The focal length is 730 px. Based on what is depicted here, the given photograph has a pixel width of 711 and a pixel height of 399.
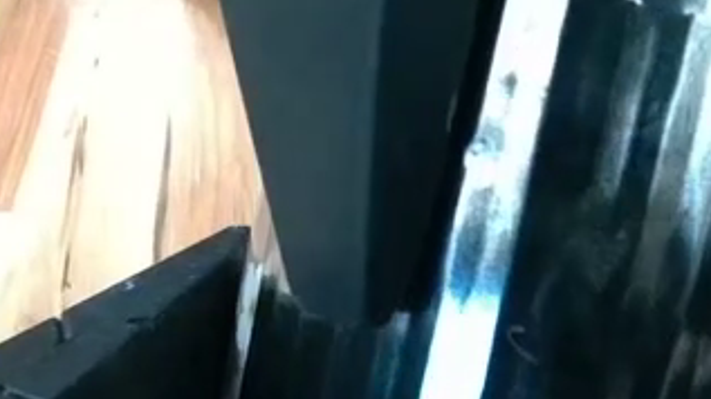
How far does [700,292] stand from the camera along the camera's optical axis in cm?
6.5

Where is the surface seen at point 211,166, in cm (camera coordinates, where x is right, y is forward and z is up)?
(-6.8, 36.4, 1.6)

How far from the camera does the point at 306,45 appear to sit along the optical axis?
0.06 meters

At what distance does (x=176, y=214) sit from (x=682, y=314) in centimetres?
29.8

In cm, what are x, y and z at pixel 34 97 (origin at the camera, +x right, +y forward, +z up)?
(-15.4, 37.3, 5.0)

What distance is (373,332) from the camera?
0.07 metres

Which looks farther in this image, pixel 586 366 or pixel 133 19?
pixel 133 19

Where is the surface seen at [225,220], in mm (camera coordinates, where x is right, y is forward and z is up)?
(-58, 344, -9)

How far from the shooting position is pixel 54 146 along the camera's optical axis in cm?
35.4

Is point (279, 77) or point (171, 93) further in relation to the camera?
point (171, 93)

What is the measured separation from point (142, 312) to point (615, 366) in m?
0.05

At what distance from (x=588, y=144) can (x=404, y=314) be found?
2.4cm

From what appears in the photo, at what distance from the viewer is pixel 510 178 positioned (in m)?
0.07

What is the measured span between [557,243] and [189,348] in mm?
47

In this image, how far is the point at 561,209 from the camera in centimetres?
6.5

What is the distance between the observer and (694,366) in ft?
0.22

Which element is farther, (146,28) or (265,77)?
(146,28)

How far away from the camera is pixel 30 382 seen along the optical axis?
6.9 centimetres

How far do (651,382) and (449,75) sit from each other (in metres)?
0.04

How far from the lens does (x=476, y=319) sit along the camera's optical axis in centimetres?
6.8
